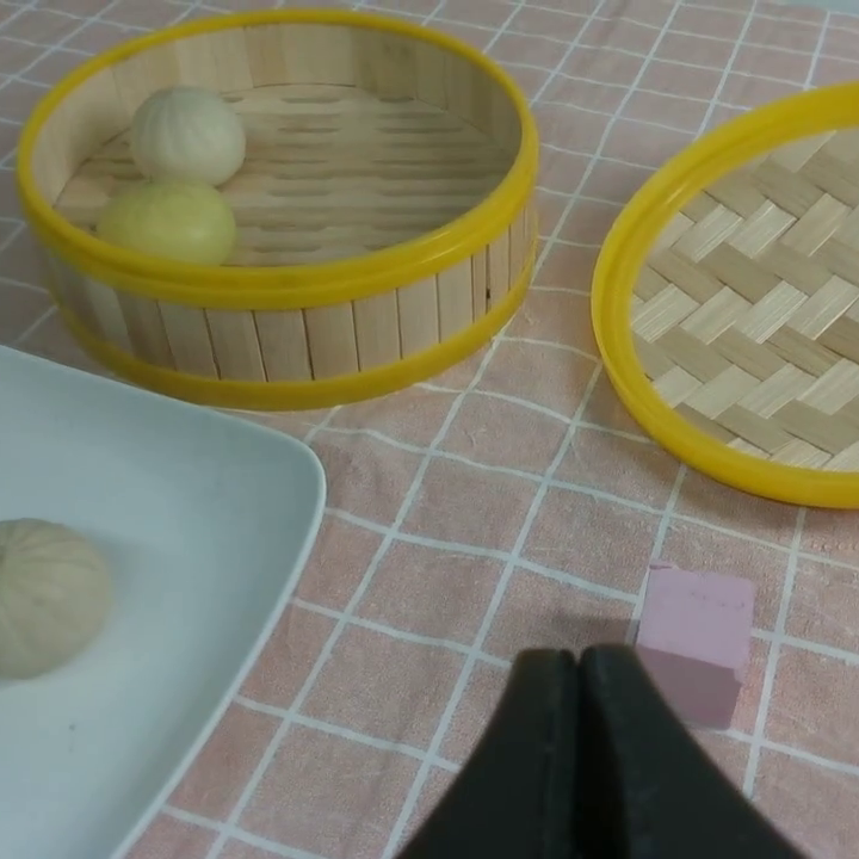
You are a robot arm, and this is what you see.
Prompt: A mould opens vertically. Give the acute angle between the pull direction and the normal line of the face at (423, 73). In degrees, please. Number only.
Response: 84

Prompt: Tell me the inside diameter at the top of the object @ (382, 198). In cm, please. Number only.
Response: 21

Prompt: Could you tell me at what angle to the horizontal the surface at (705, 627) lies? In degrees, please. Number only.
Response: 0

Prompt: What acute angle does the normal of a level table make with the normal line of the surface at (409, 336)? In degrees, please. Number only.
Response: 89

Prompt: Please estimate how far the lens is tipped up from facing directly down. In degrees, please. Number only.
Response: 45

